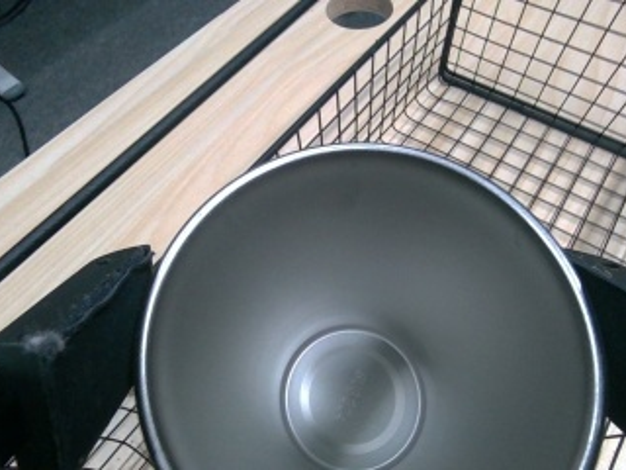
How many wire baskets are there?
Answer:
Just one.
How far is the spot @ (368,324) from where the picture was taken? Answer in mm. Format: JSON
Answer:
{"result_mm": 101}
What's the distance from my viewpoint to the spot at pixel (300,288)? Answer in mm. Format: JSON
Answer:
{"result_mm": 98}
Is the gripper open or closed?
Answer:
The gripper is open, with its fingers apart on either side of the round metal object.
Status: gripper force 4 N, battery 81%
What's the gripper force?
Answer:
The gripper force is 4 N.
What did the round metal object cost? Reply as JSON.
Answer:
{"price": null, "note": "can't tell from the photo"}
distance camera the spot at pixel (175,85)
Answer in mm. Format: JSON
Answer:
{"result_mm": 290}
